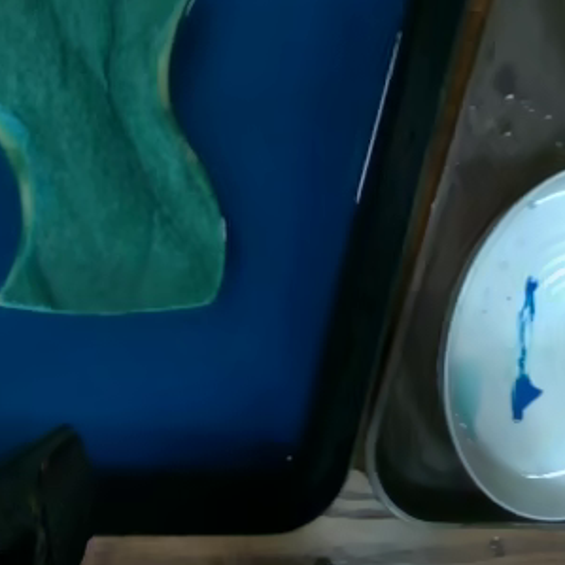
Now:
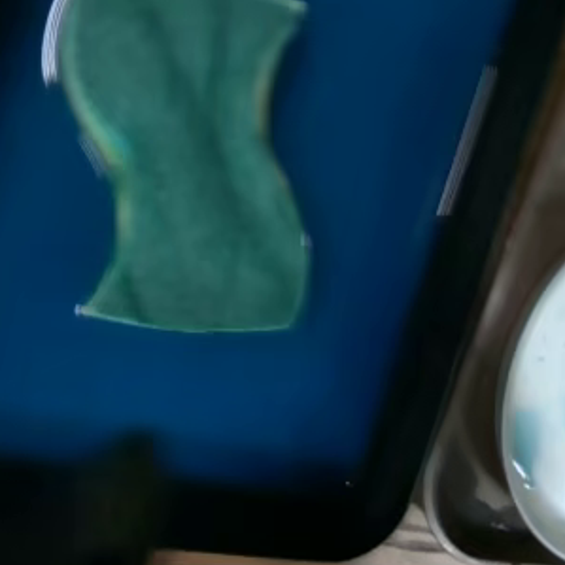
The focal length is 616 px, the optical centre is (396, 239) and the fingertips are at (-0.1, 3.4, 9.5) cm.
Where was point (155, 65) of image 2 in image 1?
[44, 41]
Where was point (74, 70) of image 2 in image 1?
out of view
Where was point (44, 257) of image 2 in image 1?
out of view
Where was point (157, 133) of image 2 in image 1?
[53, 111]
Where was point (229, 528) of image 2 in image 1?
[167, 511]
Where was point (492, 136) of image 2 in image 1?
[406, 102]
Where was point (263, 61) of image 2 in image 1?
[160, 34]
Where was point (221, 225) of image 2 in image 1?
[130, 202]
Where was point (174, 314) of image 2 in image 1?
[88, 298]
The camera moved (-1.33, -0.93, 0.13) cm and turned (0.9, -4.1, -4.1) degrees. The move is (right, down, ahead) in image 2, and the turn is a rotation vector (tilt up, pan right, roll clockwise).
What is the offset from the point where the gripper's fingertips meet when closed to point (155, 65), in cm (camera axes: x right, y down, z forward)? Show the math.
In image 1: (44, 41)
Lens distortion: small, but the point shifts too little to triangulate reliably
Depth ≈ 18.8 cm
Right of the camera = (x - centre x) · depth / focal length = (155 - 396) · 18.8 / 616 = -7.4 cm
Down from the camera = (y - centre y) · depth / focal length = (65 - 239) · 18.8 / 616 = -5.3 cm
Offset = (right, down, depth) - fingertips = (-7.4, -5.3, 18.8) - (-0.1, 3.4, 9.5) = (-7.3, -8.7, 9.3) cm
Is that point where the fingertips would close? no
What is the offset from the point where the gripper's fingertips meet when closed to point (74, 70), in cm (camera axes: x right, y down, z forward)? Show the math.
In image 1: out of view, so can't triangulate
Depth ≈ 18.2 cm
Right of the camera = (x - centre x) · depth / focal length = (74 - 396) · 18.2 / 616 = -9.5 cm
Down from the camera = (y - centre y) · depth / focal length = (70 - 239) · 18.2 / 616 = -5.0 cm
Offset = (right, down, depth) - fingertips = (-9.5, -5.0, 18.2) - (-0.1, 3.4, 9.5) = (-9.4, -8.4, 8.7) cm
Is that point where the fingertips would close? no
